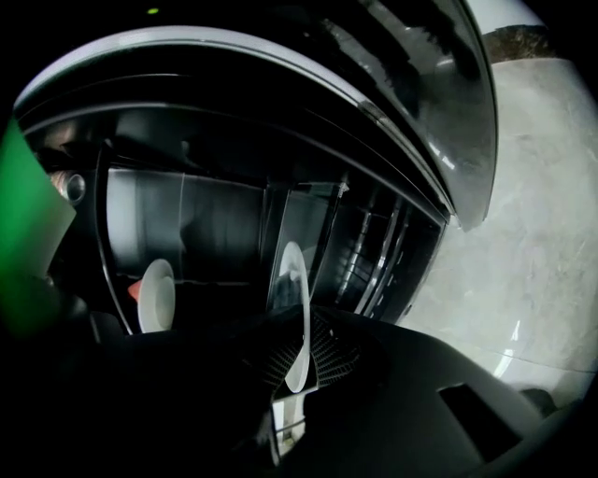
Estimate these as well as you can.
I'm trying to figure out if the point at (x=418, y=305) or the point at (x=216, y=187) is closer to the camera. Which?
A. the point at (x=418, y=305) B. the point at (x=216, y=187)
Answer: A. the point at (x=418, y=305)
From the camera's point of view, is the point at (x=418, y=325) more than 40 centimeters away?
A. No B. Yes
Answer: A. No
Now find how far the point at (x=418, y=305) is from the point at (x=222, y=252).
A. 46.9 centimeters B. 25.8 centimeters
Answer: A. 46.9 centimeters
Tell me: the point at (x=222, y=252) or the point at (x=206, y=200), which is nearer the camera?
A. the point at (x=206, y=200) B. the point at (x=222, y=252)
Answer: A. the point at (x=206, y=200)
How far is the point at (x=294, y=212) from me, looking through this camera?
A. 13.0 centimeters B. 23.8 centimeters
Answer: B. 23.8 centimeters
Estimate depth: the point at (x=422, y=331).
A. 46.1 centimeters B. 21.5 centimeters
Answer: B. 21.5 centimeters
